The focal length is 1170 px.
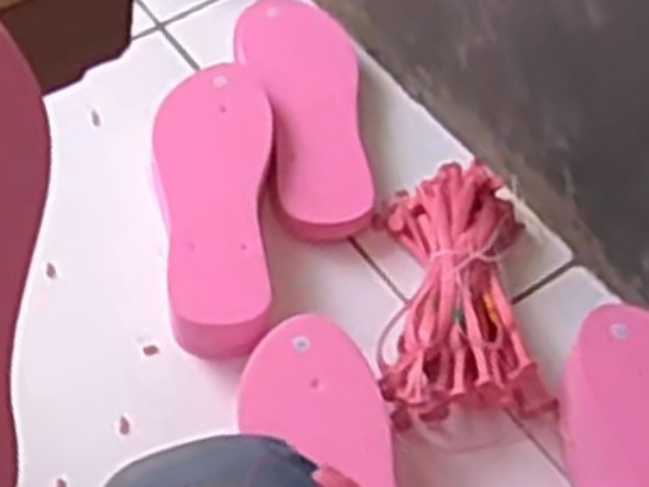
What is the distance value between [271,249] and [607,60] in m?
0.278

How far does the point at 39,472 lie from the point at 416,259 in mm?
325

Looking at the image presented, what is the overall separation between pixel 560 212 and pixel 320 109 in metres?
0.200

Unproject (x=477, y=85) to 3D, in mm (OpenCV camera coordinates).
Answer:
(119, -127, 953)

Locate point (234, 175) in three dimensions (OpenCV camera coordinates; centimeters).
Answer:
(-7.0, -5.3, 90.1)

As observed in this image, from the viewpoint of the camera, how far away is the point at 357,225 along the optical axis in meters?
0.925

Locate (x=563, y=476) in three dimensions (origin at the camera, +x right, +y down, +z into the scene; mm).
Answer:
(156, 154, 845)

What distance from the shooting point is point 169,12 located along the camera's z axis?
1.054 metres

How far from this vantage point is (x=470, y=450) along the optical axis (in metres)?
0.854

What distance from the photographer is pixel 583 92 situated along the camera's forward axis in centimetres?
86.7

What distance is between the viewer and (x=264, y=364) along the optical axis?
795 mm

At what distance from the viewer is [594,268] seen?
935 millimetres

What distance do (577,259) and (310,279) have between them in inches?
8.06

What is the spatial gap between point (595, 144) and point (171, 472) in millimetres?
496

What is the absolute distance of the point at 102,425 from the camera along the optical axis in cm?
83.0

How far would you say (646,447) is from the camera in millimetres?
754

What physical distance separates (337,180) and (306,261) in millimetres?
70

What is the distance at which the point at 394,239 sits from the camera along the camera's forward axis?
93.6cm
